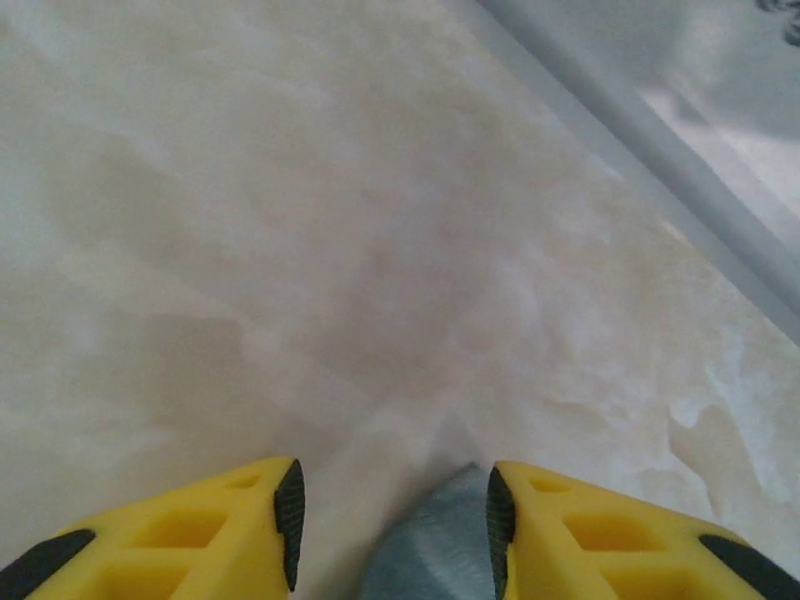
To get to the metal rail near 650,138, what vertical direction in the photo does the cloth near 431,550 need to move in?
up
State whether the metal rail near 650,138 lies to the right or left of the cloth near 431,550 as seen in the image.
right
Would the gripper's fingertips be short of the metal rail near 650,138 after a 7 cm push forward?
Yes.
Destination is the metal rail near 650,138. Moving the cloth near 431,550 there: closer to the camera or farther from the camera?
farther
